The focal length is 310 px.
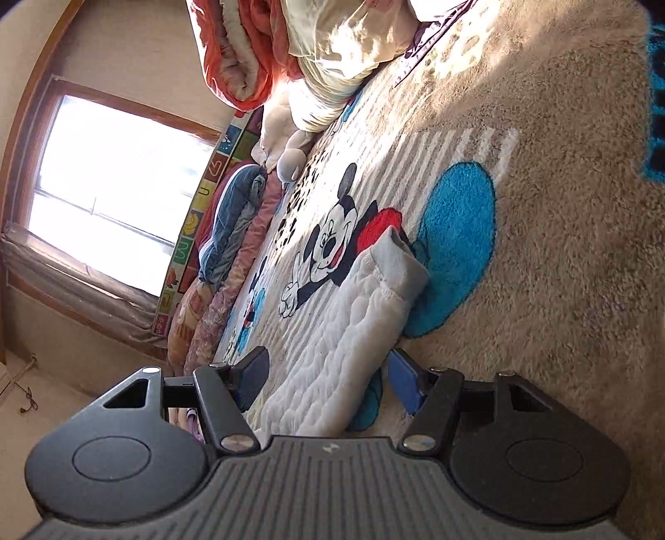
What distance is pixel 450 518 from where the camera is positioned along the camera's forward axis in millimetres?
34

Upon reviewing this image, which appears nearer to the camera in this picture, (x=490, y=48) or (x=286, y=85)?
(x=490, y=48)

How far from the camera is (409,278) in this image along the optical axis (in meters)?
0.152

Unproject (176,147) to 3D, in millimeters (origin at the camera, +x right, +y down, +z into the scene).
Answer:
(-874, -765, 1512)

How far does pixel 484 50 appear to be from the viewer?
6.93 inches

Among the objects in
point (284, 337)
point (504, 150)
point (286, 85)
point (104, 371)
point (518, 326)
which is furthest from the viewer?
point (104, 371)

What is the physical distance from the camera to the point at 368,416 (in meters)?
0.159

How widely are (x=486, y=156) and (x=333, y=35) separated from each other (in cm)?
41.4

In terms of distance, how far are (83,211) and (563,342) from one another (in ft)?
7.216

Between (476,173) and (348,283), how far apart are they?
10.6 centimetres

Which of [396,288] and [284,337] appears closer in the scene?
[396,288]

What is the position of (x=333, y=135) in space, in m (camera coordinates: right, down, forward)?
(0.011, -0.309, 0.611)

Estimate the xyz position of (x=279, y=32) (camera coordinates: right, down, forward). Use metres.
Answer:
(-0.100, -0.514, 0.485)

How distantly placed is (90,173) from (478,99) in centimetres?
208.8

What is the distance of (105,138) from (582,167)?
2106 millimetres

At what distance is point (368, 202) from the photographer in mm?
297

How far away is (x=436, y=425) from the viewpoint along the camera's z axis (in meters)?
0.063

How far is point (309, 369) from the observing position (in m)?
0.215

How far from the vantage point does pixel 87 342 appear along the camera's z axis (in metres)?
1.746

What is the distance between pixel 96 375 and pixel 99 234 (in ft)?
3.765

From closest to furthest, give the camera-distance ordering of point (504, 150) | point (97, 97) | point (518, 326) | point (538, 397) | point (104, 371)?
point (538, 397)
point (518, 326)
point (504, 150)
point (97, 97)
point (104, 371)

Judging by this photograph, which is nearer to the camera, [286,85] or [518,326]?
[518,326]

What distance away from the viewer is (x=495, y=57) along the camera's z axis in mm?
159
